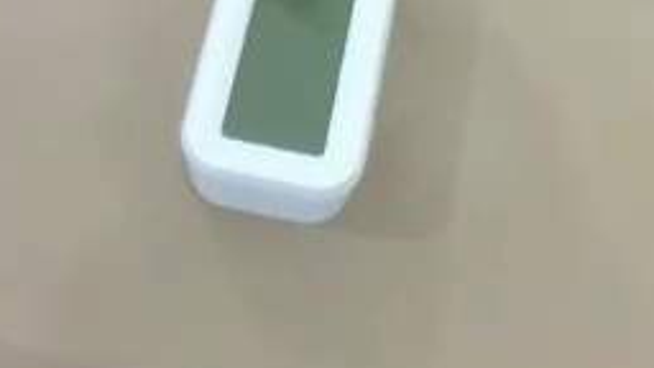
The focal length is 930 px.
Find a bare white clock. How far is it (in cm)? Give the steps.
Position in the image: (297, 47)
Endpoints: (208, 33), (380, 68)
Apparent size = sqrt((380 - 208)^2 + (68 - 33)^2) = 176 px
Real size ≈ 6.9 cm
Distance from the camera = focal length * real size / apparent size = 930 * 6.9 / 176 = 36.5 cm
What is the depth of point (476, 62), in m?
0.41
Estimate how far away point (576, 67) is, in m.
0.41
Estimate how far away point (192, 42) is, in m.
0.41
